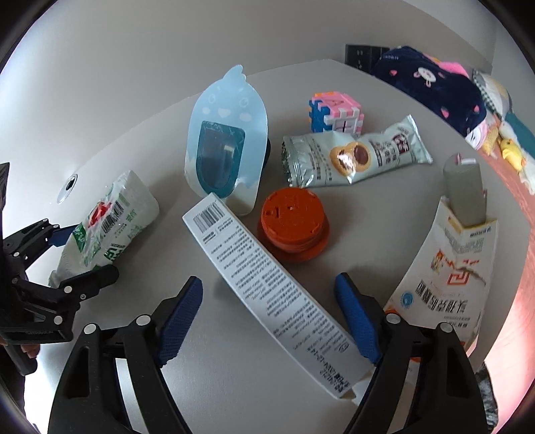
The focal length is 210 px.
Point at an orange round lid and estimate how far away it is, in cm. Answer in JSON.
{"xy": [293, 222], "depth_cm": 10.8}
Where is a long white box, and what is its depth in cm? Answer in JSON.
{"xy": [268, 284], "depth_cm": 9.8}
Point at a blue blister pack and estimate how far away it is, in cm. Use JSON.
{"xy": [227, 134], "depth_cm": 12.7}
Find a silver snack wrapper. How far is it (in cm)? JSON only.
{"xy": [354, 157], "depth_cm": 14.4}
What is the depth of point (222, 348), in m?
0.107
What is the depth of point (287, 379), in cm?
9.4
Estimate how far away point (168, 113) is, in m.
0.261
